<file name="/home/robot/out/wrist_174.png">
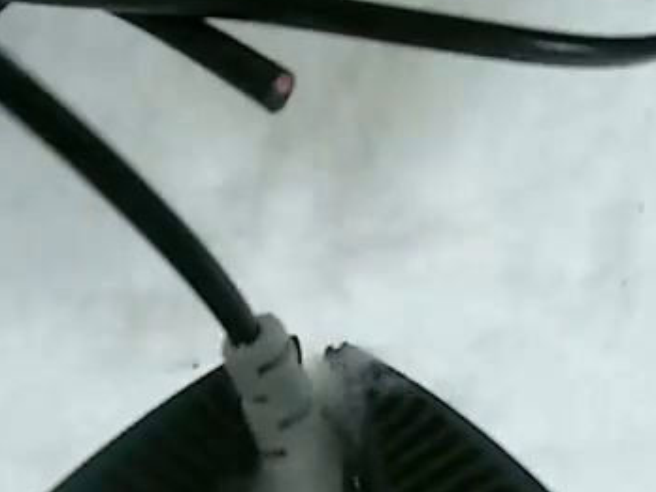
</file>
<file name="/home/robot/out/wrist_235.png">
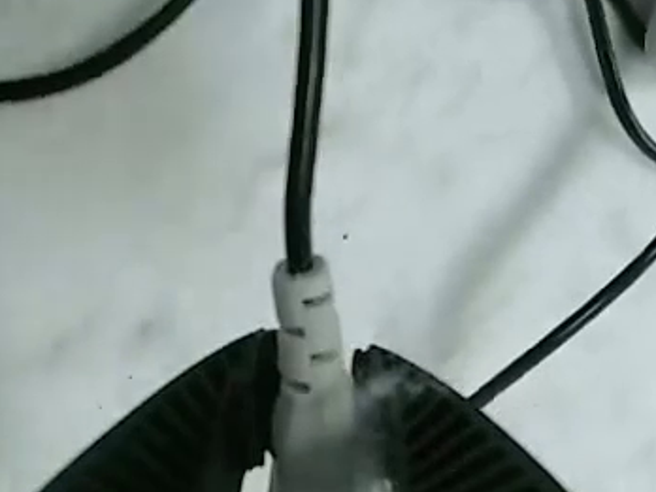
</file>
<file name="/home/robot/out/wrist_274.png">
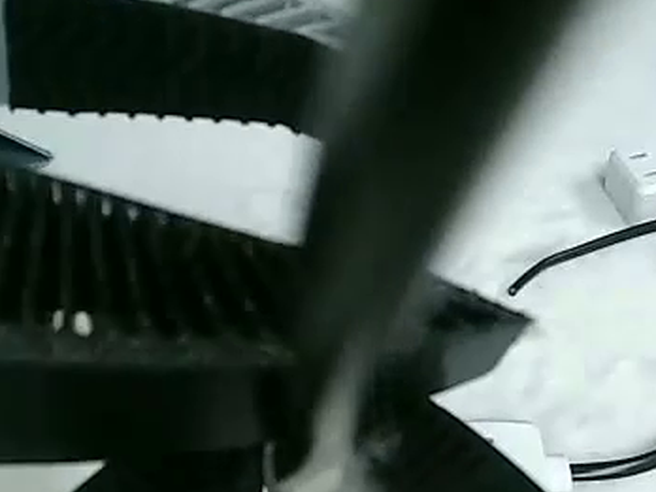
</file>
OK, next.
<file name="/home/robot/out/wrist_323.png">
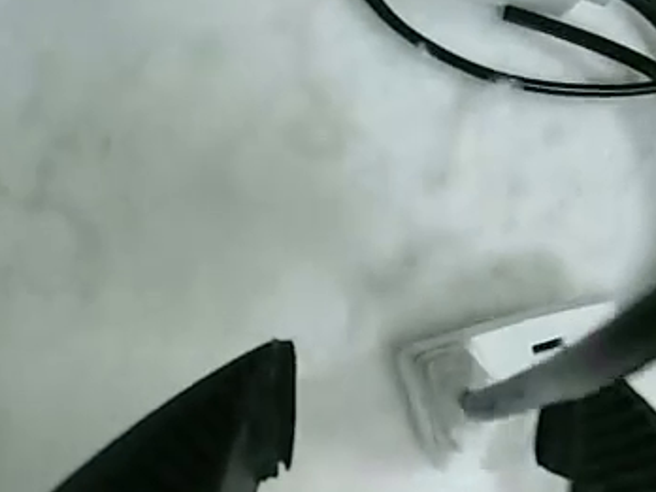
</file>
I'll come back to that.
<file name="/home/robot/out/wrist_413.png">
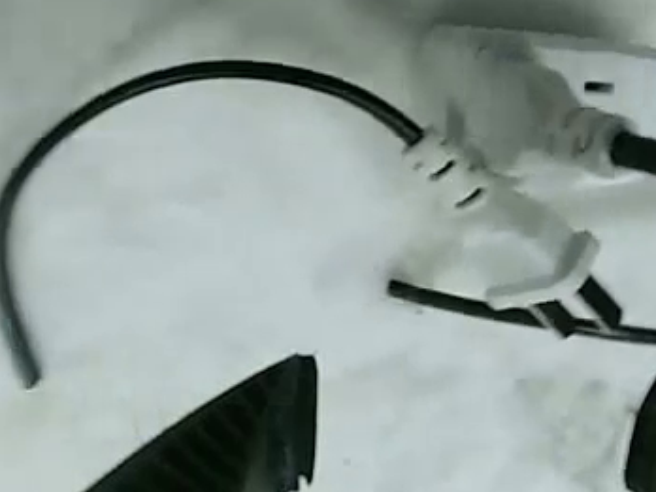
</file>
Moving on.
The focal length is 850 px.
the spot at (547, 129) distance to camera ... 142 mm.
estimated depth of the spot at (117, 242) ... 176 mm.
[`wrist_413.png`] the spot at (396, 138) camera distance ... 184 mm.
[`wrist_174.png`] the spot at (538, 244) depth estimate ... 158 mm.
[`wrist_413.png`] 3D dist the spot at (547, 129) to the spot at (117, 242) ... 89 mm.
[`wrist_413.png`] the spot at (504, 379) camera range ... 215 mm.
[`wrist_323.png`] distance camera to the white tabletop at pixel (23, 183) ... 205 mm.
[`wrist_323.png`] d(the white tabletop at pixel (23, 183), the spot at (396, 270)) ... 91 mm.
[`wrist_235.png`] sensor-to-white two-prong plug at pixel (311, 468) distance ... 126 mm.
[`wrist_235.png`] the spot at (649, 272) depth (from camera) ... 227 mm.
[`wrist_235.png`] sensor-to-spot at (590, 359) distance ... 223 mm.
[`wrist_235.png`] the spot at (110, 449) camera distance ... 107 mm.
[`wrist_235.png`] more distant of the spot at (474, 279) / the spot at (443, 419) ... The spot at (474, 279).
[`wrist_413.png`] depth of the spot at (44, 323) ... 177 mm.
